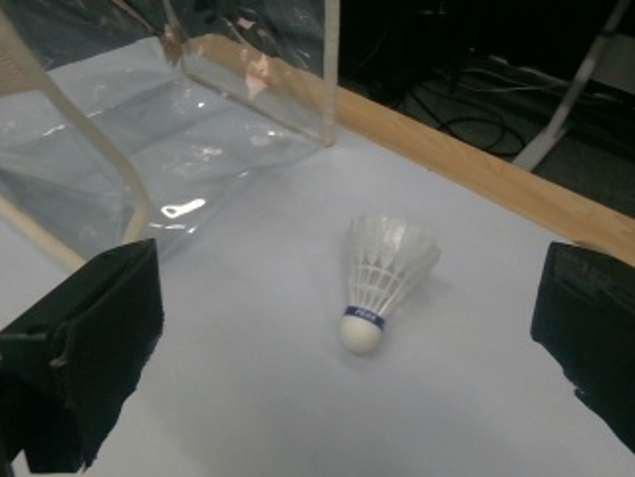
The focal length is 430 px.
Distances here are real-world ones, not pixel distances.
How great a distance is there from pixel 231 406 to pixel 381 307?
0.336 feet

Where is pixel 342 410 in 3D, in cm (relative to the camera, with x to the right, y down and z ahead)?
(1.4, 9.5, 23.9)

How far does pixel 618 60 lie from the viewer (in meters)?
1.412

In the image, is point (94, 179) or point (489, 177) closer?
point (94, 179)

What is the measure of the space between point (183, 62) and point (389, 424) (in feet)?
1.396

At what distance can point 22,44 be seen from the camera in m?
0.165

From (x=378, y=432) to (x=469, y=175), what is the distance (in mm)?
283

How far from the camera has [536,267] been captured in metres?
0.324

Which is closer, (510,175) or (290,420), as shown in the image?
(290,420)

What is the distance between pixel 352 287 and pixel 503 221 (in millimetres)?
163

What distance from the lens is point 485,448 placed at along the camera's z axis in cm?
23.1

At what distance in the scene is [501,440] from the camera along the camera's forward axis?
23.5cm

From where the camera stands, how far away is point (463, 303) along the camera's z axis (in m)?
0.295

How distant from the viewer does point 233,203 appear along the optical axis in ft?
1.123

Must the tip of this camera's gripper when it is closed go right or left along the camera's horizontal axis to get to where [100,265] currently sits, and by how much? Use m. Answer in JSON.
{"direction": "left", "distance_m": 0.044}

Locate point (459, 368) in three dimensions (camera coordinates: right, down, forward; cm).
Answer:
(8.5, 7.8, 26.2)

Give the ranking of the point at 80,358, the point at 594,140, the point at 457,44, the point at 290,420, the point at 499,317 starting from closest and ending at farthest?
the point at 80,358
the point at 290,420
the point at 499,317
the point at 594,140
the point at 457,44

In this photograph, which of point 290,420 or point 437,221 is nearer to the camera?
point 290,420

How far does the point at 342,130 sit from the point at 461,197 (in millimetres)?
135

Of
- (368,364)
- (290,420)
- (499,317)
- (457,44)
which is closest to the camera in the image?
(290,420)

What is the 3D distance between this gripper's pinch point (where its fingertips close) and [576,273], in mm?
54

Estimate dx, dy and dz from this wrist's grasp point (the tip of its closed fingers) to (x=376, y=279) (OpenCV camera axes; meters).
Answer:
(0.030, 0.018, 0.149)

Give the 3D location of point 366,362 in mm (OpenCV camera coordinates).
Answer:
(29, 74, 260)

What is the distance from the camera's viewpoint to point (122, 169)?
233 mm

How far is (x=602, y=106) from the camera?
178.3 centimetres

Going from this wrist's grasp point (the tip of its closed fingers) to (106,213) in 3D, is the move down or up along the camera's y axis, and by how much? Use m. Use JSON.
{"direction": "up", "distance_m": 0.025}

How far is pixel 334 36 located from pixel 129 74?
243mm
